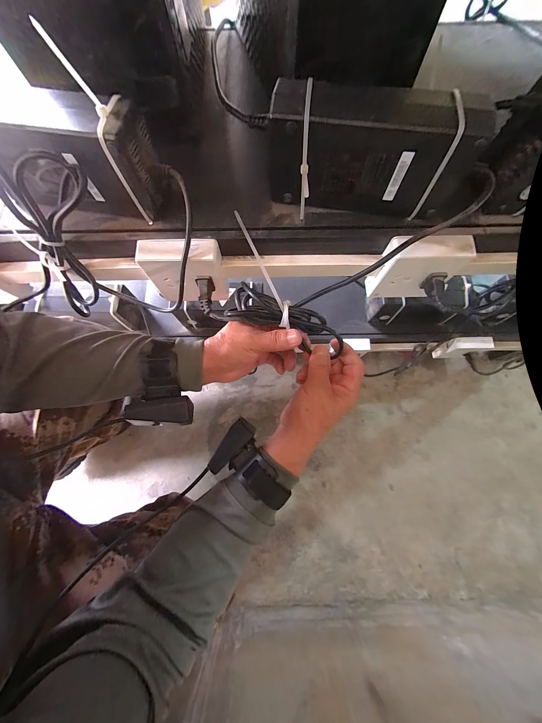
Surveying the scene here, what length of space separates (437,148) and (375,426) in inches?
23.58

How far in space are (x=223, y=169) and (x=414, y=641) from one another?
842 millimetres

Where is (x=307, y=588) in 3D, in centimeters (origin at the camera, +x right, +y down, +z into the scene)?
(8.4, 52.7, 56.3)

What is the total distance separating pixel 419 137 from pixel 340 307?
0.367m

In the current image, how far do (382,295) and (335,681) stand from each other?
1.951 ft

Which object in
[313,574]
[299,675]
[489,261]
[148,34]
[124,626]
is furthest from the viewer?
[313,574]

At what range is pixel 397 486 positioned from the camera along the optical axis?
621 mm

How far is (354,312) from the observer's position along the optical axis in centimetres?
55.3

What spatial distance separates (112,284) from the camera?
479 millimetres

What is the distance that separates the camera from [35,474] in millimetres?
344

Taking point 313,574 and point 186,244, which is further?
point 313,574

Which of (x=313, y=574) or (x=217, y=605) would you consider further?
(x=313, y=574)

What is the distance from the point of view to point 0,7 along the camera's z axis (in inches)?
7.69

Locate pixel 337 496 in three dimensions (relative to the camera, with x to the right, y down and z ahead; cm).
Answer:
(16.7, 33.9, 61.2)

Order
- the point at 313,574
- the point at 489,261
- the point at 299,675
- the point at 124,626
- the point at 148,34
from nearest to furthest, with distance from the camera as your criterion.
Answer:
the point at 124,626, the point at 148,34, the point at 489,261, the point at 299,675, the point at 313,574

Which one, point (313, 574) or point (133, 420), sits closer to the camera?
point (133, 420)

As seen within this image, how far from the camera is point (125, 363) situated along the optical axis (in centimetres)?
26.1

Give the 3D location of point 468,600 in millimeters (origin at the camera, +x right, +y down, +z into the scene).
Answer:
(440, 532, 541)

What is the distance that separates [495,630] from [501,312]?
63.2 centimetres

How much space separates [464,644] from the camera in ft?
1.432

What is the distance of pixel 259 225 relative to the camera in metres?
0.265

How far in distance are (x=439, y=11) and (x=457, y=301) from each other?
37.7 centimetres

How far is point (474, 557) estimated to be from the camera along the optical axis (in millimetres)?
571
